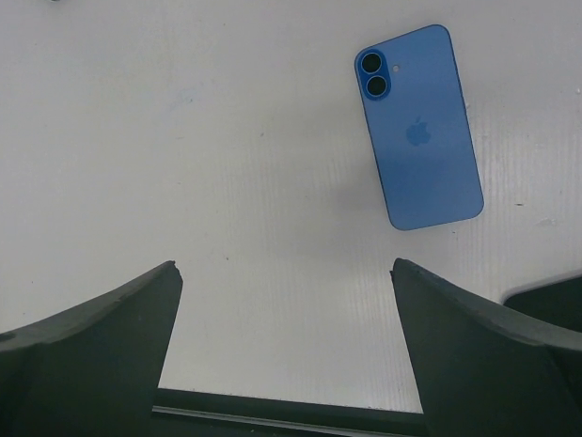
**Question:** Tell me if the point at (275, 187) is nearer to the camera than 700 millimetres.
**Answer:** yes

**Question:** distance from camera to the point at (523, 49)? In millimeters, please.
**Answer:** approximately 258 millimetres

**Question:** Find the distance between the point at (503, 230) and the camera. In millimeters, please.
**Answer:** approximately 278 millimetres

**Question:** Does the camera see the point at (285, 54) at a greater distance than the point at (54, 40)?
**Answer:** no

**Question:** How far would I have to move to get from the point at (443, 71) to the point at (285, 54) in a straight line? In millimeters, please.
**Answer:** approximately 127 millimetres

**Question:** Give me the depth of the point at (443, 71). In millimeters, please.
**Answer:** approximately 269 millimetres

**Question:** How far away from the viewer does the point at (405, 37) sit? In millimeters, please.
**Answer:** approximately 273 millimetres

